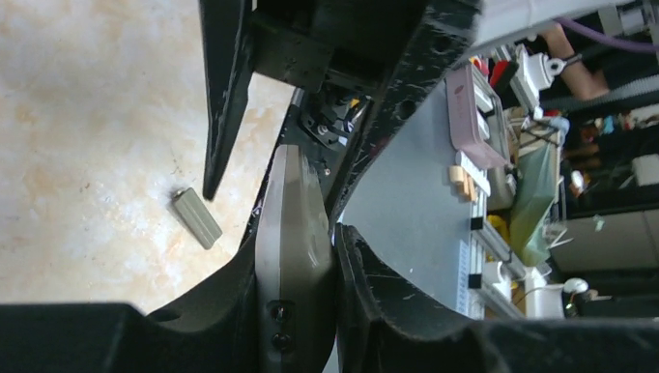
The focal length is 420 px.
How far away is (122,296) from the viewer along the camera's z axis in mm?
307

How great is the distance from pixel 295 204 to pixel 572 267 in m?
4.517

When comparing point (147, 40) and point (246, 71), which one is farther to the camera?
point (147, 40)

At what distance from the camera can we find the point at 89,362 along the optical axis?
0.101 feet

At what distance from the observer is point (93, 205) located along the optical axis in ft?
0.989

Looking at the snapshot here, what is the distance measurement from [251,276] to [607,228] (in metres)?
4.604

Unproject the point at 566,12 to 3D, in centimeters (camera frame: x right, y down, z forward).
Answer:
(22.6, -16.6, 40.5)

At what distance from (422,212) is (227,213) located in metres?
0.403

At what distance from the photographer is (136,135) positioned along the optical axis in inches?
13.36

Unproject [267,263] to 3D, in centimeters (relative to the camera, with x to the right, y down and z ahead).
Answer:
(-1.6, 1.9, 10.5)

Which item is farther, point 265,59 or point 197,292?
point 265,59

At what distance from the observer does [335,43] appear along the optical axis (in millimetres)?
191

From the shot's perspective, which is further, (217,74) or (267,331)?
(217,74)

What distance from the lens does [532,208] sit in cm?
250.4

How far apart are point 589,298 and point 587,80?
2.586ft

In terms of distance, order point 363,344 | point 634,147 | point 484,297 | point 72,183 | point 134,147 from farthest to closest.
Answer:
point 634,147 > point 484,297 > point 134,147 > point 72,183 > point 363,344

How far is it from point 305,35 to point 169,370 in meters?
0.175

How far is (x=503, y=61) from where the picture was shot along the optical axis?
1.083 metres

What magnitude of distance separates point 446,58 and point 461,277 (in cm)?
68.5

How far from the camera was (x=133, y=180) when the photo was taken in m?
0.331

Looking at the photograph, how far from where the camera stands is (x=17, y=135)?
10.64 inches

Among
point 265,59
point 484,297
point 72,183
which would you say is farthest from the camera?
point 484,297

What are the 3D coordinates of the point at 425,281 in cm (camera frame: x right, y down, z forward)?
(15.2, 15.1, 67.4)
